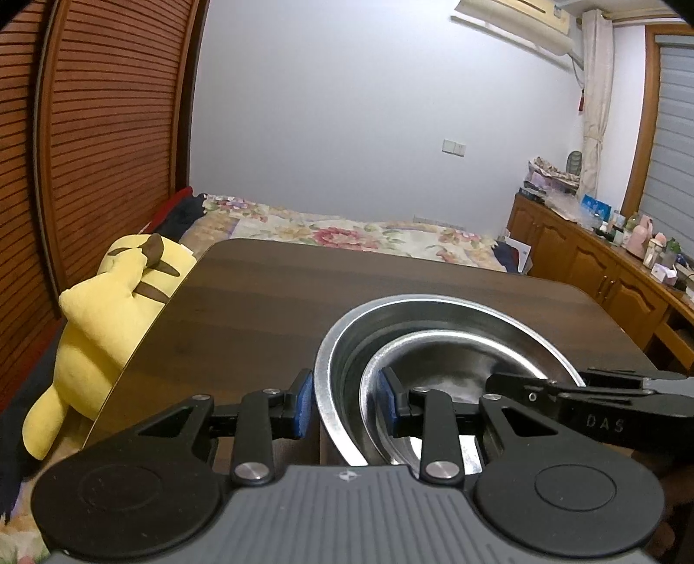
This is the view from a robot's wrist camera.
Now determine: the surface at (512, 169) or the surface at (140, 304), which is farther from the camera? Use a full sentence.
Comparing the surface at (140, 304) and the surface at (512, 169), the more distant object is the surface at (512, 169).
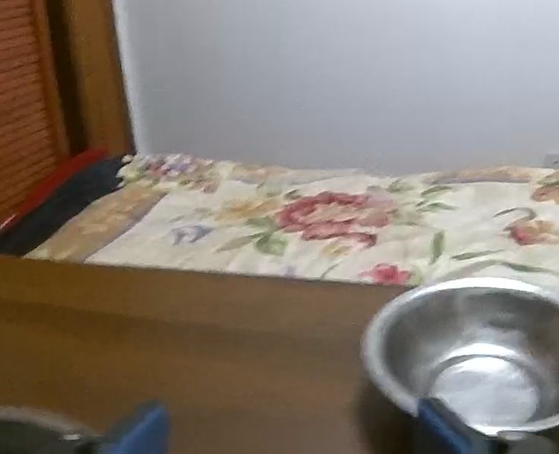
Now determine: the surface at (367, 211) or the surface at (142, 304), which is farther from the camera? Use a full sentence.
Comparing the surface at (142, 304) and the surface at (367, 211), the more distant object is the surface at (367, 211).
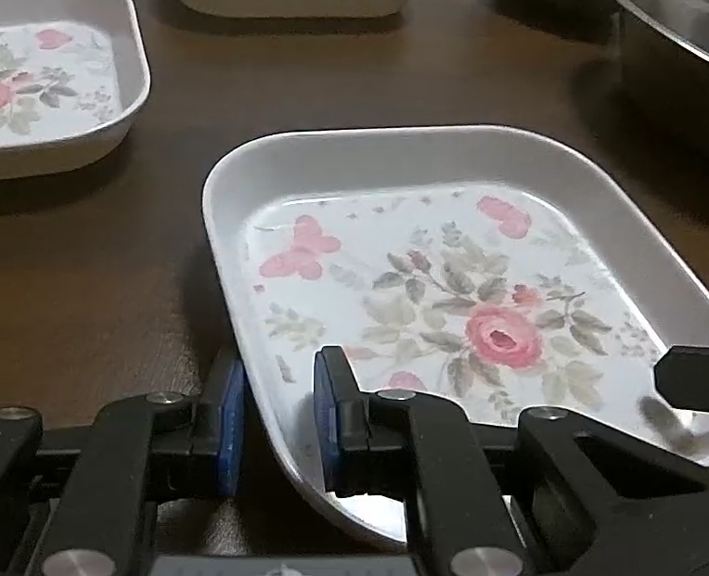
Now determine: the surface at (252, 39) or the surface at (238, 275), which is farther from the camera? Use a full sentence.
Comparing the surface at (238, 275) and the surface at (252, 39), the more distant object is the surface at (252, 39).
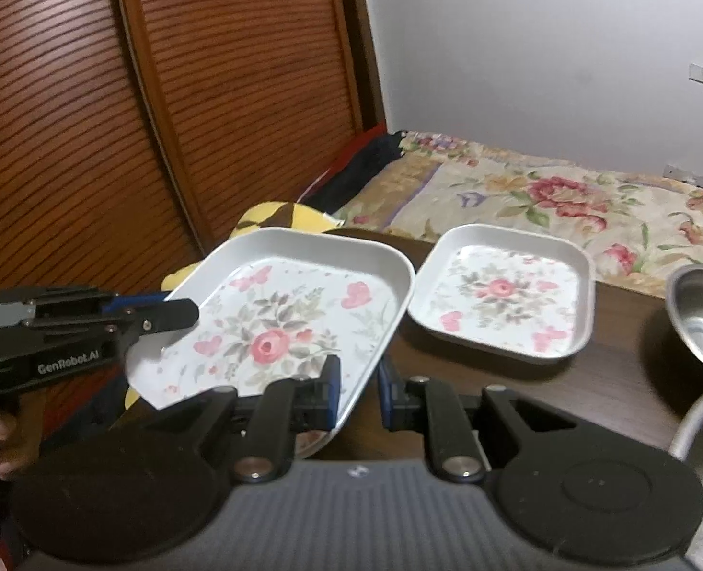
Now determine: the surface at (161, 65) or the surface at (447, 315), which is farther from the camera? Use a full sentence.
Comparing the surface at (447, 315) and the surface at (161, 65), the more distant object is the surface at (161, 65).
